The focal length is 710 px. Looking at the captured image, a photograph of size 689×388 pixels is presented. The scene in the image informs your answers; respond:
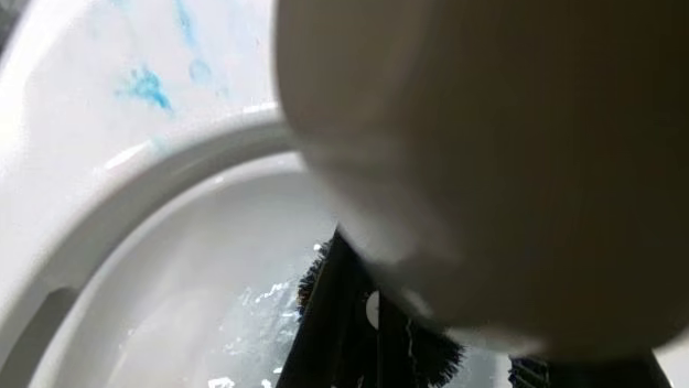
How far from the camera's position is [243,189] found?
38.0cm

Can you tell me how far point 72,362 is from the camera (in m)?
0.37

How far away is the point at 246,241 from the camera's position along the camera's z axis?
0.41 metres

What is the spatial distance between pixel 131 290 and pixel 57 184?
0.314 feet

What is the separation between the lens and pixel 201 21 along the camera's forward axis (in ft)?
1.04

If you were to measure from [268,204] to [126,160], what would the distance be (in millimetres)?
102

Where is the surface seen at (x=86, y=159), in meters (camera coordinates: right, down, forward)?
(-0.109, -0.015, 0.309)

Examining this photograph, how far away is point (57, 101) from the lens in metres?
0.31

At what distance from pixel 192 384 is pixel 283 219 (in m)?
0.12

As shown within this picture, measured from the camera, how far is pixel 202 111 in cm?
31.1

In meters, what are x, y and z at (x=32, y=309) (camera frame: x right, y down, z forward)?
(-0.137, 0.051, 0.321)

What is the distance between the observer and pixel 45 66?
0.32 meters

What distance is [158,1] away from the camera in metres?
0.32

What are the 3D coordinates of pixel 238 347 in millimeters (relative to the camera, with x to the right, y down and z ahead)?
(-65, 94, 442)

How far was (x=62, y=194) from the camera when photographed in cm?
30.7

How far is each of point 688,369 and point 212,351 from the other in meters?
0.27
